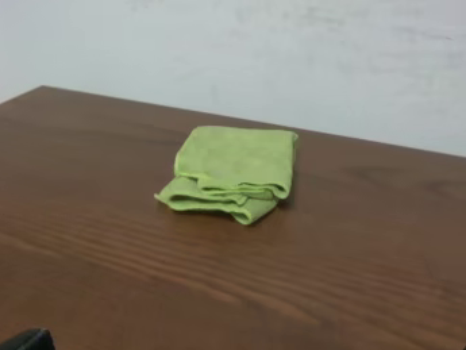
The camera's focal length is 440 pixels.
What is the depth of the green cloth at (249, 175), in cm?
43.6
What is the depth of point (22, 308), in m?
0.320
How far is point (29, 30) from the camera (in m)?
0.720
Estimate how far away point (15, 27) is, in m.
0.725
